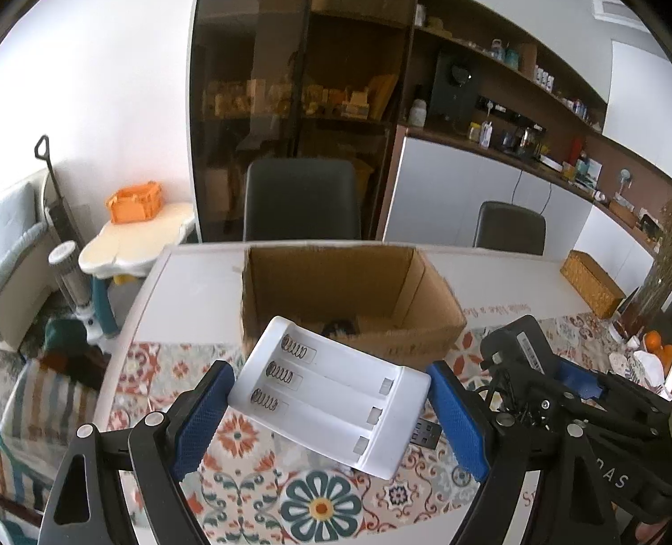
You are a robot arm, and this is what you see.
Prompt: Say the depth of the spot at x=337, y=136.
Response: 42.8 inches.

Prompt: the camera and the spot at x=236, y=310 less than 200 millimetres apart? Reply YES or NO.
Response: NO.

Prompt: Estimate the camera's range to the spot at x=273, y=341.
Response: 4.4 inches.

